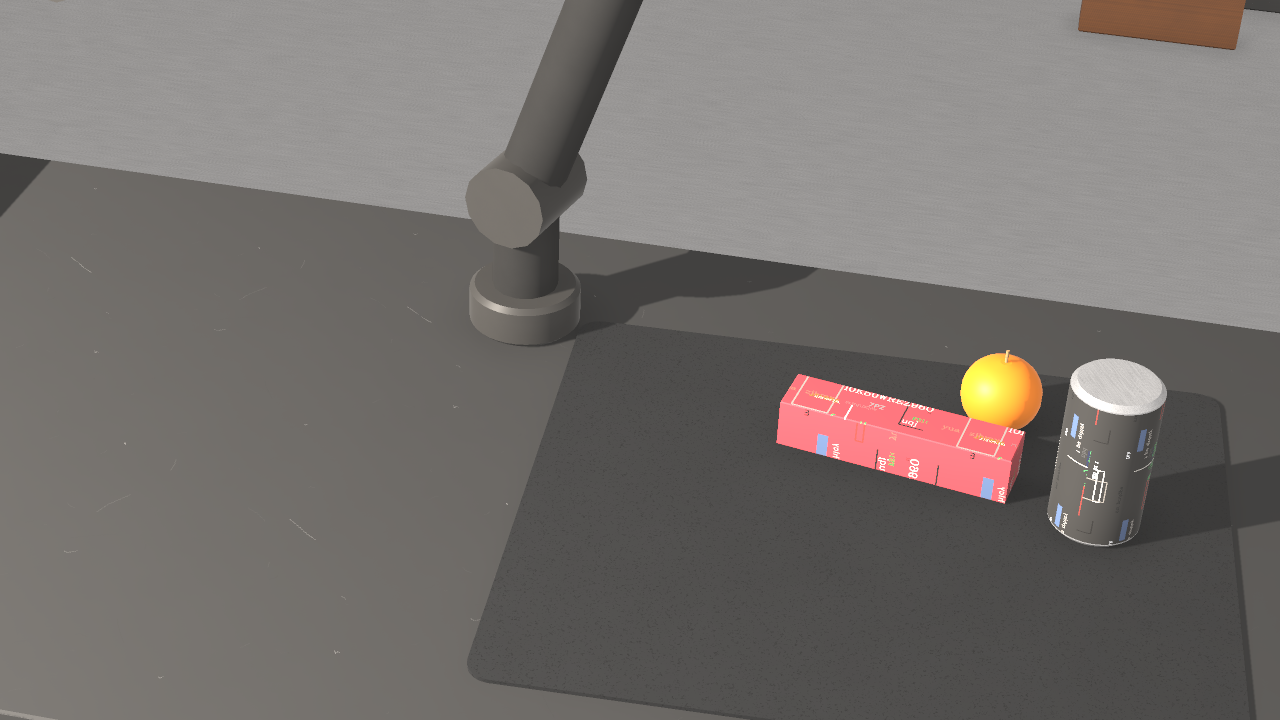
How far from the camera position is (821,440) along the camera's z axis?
5.461ft

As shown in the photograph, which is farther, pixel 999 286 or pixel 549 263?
pixel 999 286

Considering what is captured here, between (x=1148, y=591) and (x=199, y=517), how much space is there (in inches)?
26.20

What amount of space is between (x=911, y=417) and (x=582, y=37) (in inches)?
14.45

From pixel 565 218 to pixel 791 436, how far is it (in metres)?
1.907

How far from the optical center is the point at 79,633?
58.20 inches

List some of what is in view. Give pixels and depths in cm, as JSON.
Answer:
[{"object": "can", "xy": [1106, 451], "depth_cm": 154.4}]

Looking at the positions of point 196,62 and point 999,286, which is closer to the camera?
point 999,286

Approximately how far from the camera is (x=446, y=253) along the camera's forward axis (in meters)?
1.896

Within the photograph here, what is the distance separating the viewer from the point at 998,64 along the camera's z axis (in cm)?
406.6

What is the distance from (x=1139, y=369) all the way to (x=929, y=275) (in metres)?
1.889

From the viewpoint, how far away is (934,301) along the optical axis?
1.864m

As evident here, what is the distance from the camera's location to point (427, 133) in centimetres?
376.1

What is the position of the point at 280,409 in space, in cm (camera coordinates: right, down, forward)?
(-27.2, 3.7, 169.8)

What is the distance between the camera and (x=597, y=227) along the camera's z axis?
3526 millimetres

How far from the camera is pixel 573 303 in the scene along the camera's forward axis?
70.24 inches

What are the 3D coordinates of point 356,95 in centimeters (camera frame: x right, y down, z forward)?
(-48.8, -45.5, 386.4)

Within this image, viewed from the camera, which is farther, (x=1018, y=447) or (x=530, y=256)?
(x=530, y=256)
